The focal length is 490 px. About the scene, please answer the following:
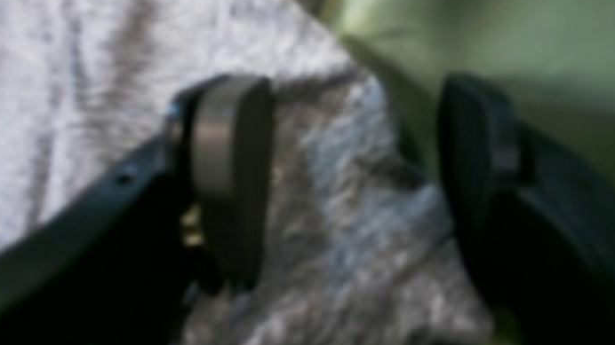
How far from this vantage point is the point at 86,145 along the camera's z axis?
146 mm

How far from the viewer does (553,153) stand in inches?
3.13

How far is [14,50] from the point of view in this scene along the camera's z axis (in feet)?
0.59

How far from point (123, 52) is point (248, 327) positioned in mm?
97

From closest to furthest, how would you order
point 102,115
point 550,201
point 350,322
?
point 550,201 → point 350,322 → point 102,115

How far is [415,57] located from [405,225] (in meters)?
0.05

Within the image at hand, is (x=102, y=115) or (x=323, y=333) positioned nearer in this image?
(x=323, y=333)

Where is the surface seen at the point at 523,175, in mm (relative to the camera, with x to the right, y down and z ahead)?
(36, 0, 79)

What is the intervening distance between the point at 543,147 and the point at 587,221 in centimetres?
2.0

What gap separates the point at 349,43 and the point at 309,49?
0.070ft

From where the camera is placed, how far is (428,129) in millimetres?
109

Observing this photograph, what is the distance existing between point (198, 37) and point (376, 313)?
98mm

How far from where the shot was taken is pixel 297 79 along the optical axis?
0.11m

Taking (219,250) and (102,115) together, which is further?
(102,115)

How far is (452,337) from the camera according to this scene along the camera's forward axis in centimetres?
9.5

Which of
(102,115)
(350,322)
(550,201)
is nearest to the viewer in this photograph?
(550,201)

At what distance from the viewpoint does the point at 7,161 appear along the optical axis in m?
0.17

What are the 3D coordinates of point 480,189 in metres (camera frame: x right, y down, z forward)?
(0.030, 0.003, 0.083)

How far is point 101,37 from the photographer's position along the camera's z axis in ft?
0.52

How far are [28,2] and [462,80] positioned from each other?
0.543 ft

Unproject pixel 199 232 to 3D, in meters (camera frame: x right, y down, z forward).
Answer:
(-0.019, 0.011, 0.091)

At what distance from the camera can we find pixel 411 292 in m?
0.10
